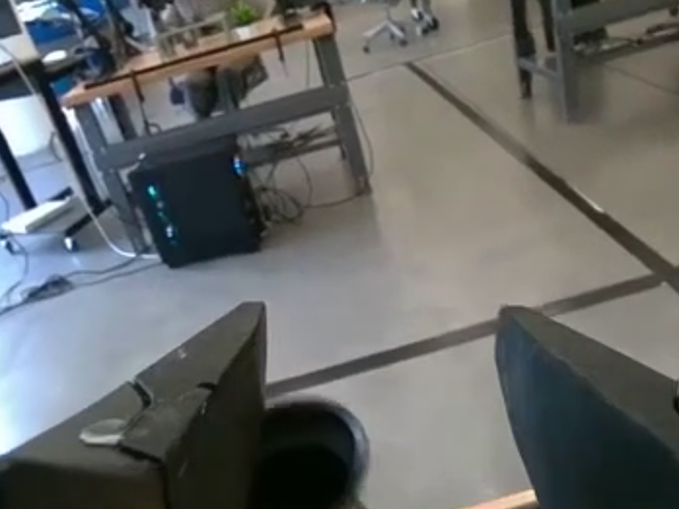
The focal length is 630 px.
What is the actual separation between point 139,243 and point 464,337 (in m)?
1.927

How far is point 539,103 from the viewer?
3.847m

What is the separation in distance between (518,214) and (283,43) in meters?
1.334

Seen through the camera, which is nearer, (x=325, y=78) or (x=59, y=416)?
(x=59, y=416)

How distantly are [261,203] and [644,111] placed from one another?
2115 mm

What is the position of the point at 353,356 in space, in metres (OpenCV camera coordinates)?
(0.046, 0.352, 2.196)

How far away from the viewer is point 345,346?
225.2 centimetres

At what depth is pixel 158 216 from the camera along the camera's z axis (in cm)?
302.3

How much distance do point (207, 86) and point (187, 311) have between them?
1366 mm

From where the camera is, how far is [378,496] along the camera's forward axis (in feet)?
5.470

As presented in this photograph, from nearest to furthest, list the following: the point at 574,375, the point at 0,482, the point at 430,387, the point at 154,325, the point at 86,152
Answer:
the point at 0,482 → the point at 574,375 → the point at 430,387 → the point at 154,325 → the point at 86,152

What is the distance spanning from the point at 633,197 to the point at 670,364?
1.038m

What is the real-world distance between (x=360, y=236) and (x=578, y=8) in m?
1.544

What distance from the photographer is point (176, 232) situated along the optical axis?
305.5 centimetres

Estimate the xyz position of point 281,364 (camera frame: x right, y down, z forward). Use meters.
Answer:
(-0.208, 0.387, 2.241)

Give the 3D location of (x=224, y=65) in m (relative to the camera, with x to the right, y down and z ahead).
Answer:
(-0.548, -0.905, 2.965)

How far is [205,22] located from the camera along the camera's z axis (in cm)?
317.7

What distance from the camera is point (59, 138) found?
3.578 metres

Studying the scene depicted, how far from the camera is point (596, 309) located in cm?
208.0

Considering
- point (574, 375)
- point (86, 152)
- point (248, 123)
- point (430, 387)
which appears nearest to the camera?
point (574, 375)

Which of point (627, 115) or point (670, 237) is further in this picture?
point (627, 115)

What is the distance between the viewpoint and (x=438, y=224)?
112.42 inches

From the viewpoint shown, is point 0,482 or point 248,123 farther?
point 248,123
